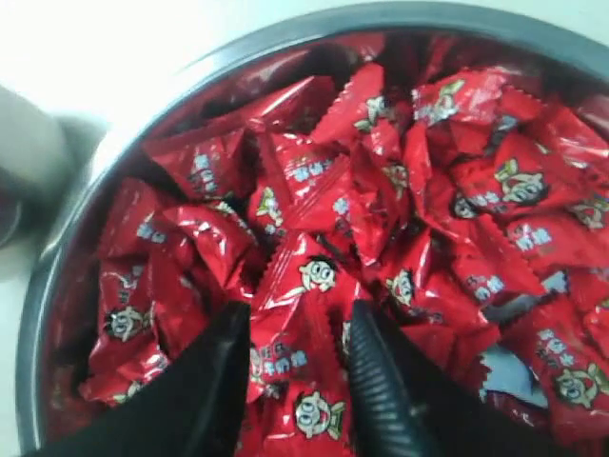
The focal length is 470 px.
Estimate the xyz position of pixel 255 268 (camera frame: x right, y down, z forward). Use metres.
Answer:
(-0.016, 0.020, 0.157)

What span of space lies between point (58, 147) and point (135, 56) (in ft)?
0.156

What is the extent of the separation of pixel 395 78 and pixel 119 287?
4.64 inches

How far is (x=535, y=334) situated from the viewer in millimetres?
150

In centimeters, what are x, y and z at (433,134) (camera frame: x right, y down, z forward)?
(3.8, -2.1, 13.6)

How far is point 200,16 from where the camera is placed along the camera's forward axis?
0.184 m

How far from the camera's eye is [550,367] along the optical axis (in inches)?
5.73

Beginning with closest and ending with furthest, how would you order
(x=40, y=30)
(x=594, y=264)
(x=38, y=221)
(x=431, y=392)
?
(x=431, y=392) < (x=594, y=264) < (x=38, y=221) < (x=40, y=30)

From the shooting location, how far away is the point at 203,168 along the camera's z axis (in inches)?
6.14

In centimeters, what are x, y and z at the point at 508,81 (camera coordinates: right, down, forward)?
(6.2, -3.9, 14.3)

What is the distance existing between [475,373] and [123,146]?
135 millimetres

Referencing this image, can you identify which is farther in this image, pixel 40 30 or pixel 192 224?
pixel 40 30

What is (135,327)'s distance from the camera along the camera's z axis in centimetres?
16.6

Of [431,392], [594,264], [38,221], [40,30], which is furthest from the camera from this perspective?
[40,30]

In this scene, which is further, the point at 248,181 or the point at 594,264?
the point at 248,181

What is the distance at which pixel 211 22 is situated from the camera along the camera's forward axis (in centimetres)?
18.3

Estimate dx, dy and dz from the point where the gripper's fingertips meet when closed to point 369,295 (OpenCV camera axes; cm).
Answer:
(2.1, -0.5, 2.3)

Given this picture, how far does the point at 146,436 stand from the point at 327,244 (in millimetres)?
99

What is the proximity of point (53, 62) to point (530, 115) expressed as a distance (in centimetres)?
18.3

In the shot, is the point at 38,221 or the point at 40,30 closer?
the point at 38,221

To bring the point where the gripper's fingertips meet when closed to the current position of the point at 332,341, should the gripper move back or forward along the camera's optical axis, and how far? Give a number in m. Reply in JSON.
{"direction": "forward", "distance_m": 0.023}

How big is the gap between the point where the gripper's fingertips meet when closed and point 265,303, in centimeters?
3.6

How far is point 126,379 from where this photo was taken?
0.167m

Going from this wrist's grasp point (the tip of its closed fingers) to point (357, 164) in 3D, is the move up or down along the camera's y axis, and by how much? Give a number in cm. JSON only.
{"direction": "up", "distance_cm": 4.5}

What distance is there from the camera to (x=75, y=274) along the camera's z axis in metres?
0.159

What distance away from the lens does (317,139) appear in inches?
5.81

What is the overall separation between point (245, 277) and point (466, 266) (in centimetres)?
7.1
